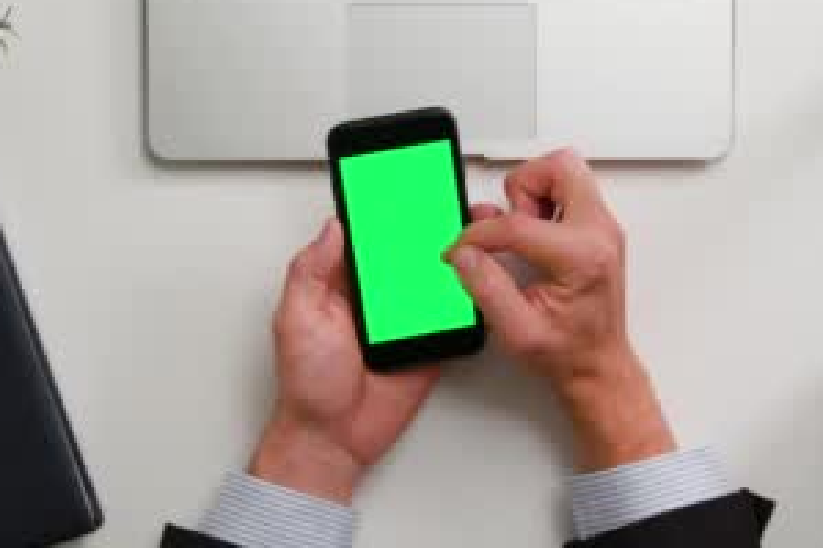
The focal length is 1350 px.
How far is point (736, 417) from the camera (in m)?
0.763
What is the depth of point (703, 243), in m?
0.765
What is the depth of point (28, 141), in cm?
75.3
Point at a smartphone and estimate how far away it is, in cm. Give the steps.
Pixel: (403, 238)
Edges: (389, 117), (419, 362)
Apparent size = √((419 − 389)² + (362 − 117)²) = 247 px
Real size ≈ 13.4 cm
Depth = focal length × real size / apparent size = 1350 × 13.4 / 247 = 73.2 cm
